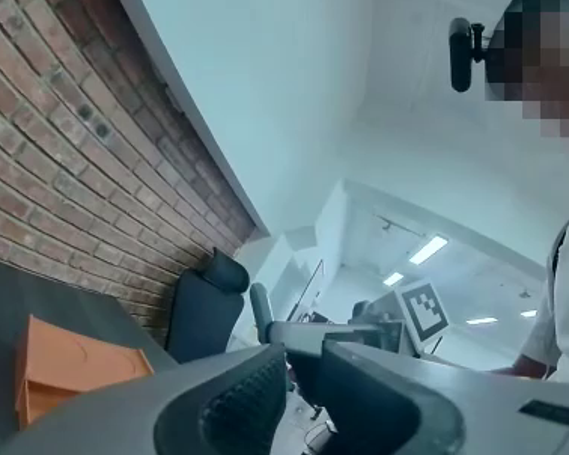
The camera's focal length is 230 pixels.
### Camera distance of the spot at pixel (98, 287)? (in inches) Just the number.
25.7

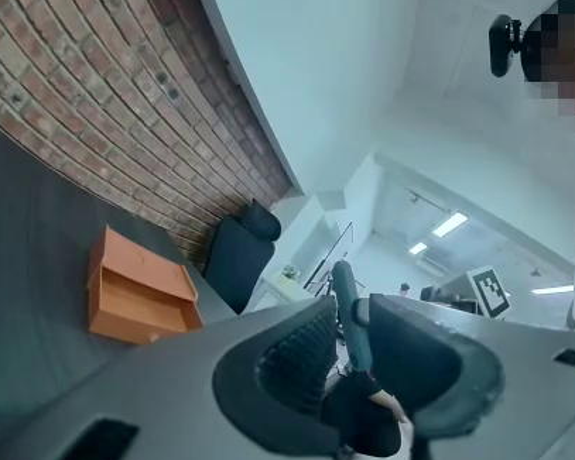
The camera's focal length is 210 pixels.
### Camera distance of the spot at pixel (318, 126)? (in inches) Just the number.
44.8

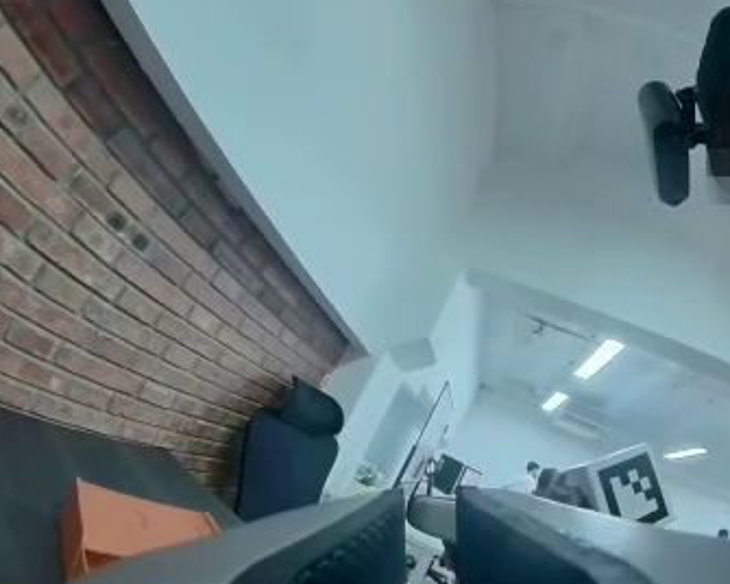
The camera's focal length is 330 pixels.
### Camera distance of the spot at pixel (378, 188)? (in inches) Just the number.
44.7

